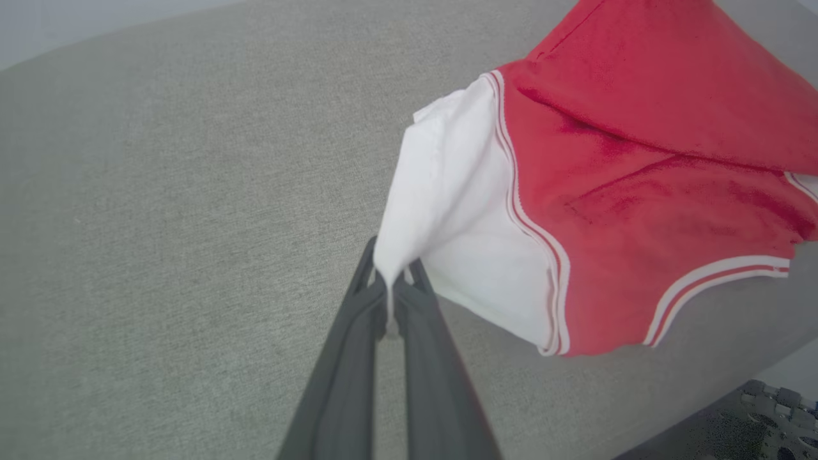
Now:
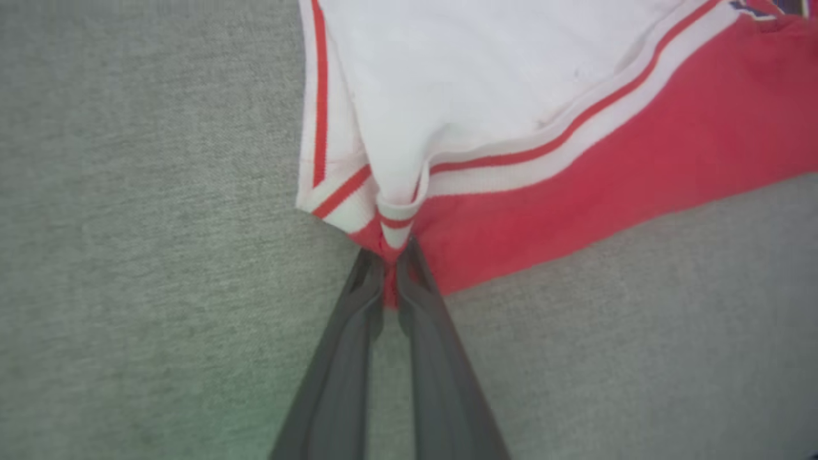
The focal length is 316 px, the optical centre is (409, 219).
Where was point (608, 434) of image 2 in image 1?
[523, 344]
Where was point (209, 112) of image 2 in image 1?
[303, 196]
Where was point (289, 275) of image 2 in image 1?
[345, 266]
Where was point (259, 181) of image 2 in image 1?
[328, 225]
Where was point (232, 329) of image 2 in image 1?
[319, 293]
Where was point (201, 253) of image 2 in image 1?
[303, 259]
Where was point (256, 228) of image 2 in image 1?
[328, 245]
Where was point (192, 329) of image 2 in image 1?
[300, 295]
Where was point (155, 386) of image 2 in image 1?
[283, 323]
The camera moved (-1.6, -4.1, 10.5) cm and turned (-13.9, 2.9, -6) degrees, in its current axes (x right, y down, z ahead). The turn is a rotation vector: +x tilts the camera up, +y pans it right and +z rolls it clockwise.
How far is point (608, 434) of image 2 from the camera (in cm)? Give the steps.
In image 1: (523, 344)
Lens distortion: too large to triangulate
Estimated depth ≈ 10.8 cm
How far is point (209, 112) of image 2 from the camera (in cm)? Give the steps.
In image 1: (303, 196)
Lens distortion: small
With the camera's turn undone = (303, 196) rotated by (13.9, -2.9, 6) degrees = (286, 102)
Parallax in x = 286 - 209 = 77 px
Pixels from centre = 286 - 409 = -123 px
Depth = (focal length · move right - pixels from centre · move ahead) / parallax = (316 · (-1.6) - (-123) · 10.5) / 77 = (-505.6 - (-1291.5)) / 77 = 785.9 / 77 = 10.2 cm
